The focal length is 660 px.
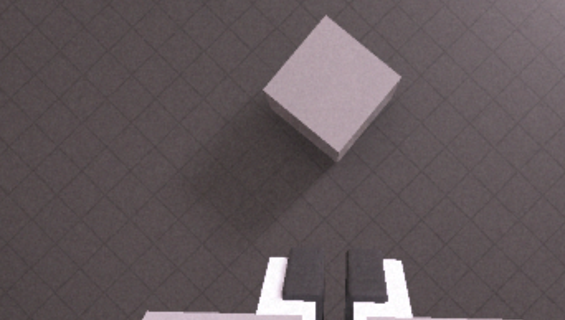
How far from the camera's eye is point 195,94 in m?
0.335

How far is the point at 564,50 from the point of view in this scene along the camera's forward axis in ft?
1.065

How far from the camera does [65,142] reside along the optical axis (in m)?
0.336

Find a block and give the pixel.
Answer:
(331, 88)

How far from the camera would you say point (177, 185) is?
13.00 inches

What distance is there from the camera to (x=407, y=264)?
1.043 ft

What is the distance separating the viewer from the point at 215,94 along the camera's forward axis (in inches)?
13.15

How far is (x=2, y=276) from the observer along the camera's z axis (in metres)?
0.331
